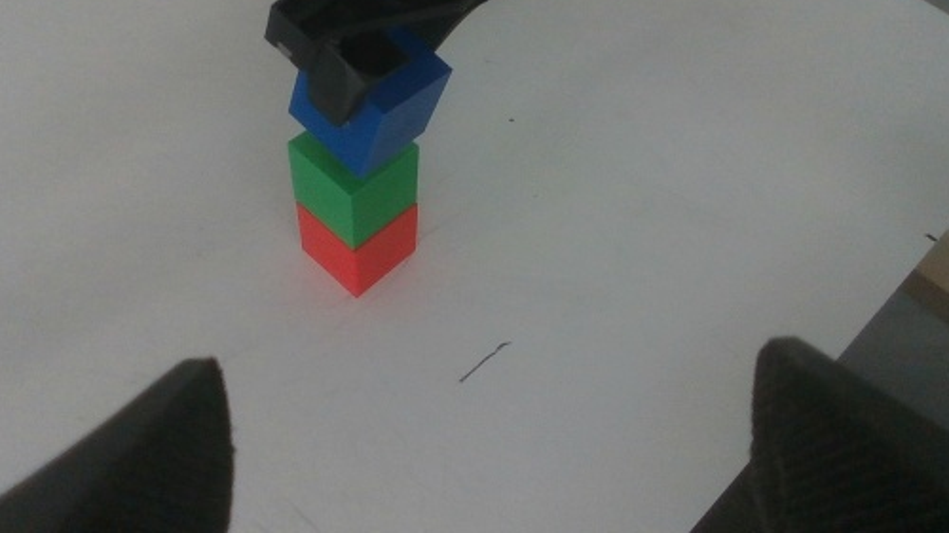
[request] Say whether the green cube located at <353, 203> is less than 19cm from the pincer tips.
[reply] no
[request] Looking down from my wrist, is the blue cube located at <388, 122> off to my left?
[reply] yes
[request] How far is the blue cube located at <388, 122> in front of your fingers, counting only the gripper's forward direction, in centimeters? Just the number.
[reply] 28.0
